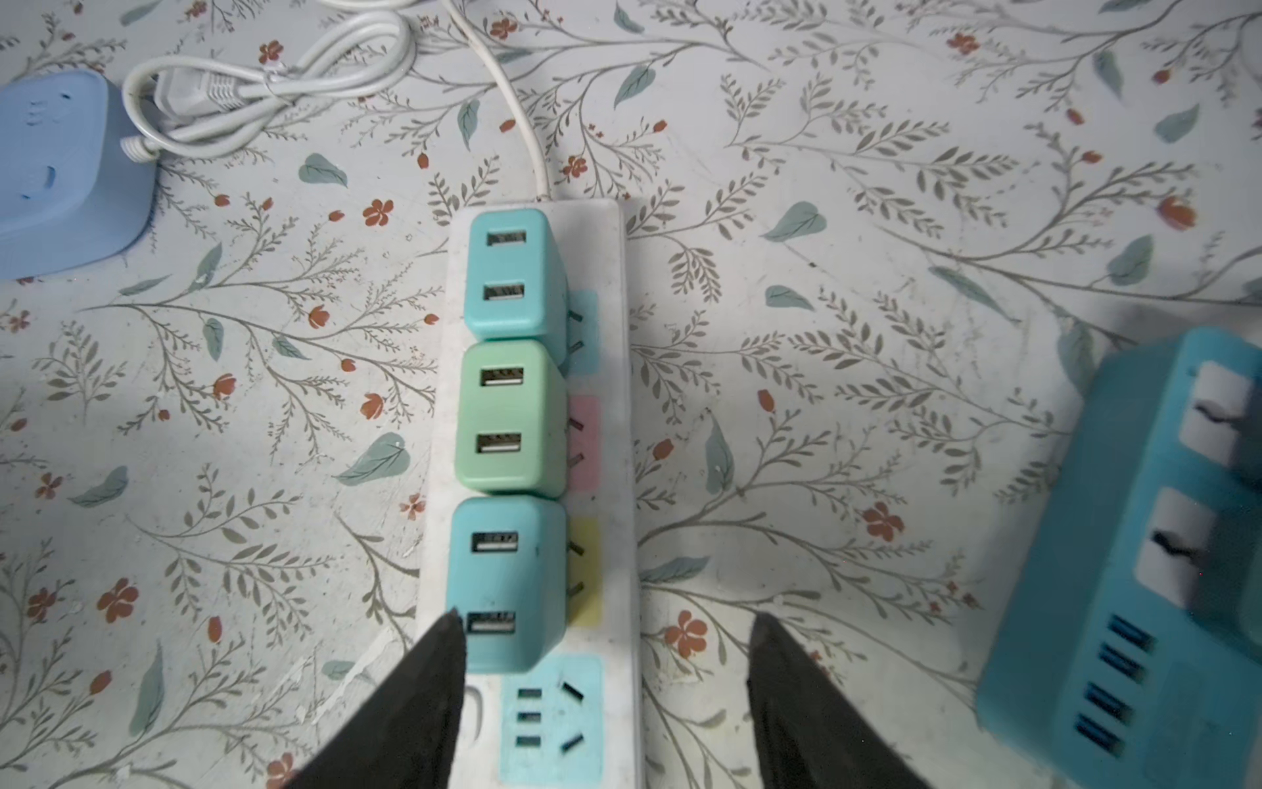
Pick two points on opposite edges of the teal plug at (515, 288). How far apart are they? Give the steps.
Actual span ≈ 4.0 cm
Opposite edges: (515, 338), (517, 210)
Span in pixels = sqrt((517 - 515)^2 + (338 - 210)^2) = 128 px
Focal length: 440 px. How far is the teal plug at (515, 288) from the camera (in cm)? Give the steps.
Depth = focal length * actual span / span in pixels = 440 * 4.0 / 128 = 13.8 cm
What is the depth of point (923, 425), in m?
0.190
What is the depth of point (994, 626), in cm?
16.8
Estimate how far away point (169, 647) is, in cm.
18.6
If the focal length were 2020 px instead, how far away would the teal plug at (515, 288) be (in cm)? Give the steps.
Depth = focal length * actual span / span in pixels = 2020 * 4.0 / 128 = 63.1 cm
